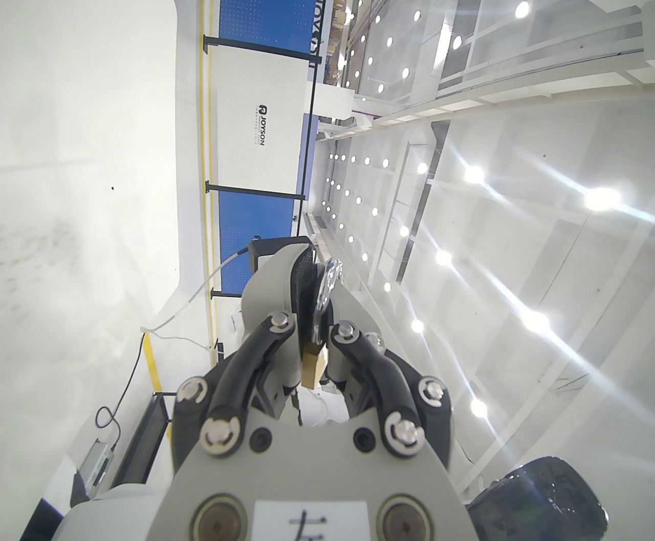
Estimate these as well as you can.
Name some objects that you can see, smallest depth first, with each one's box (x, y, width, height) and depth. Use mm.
- blue partition board: [219, 0, 97, 53]; 2154 mm
- blue partition board: [219, 192, 75, 103]; 3150 mm
- ceiling light: [521, 309, 29, 25]; 3822 mm
- ceiling light: [470, 398, 18, 20]; 4488 mm
- ceiling light: [465, 166, 20, 18]; 4660 mm
- ceiling light: [435, 250, 17, 16]; 5182 mm
- ceiling light: [411, 319, 14, 15]; 5679 mm

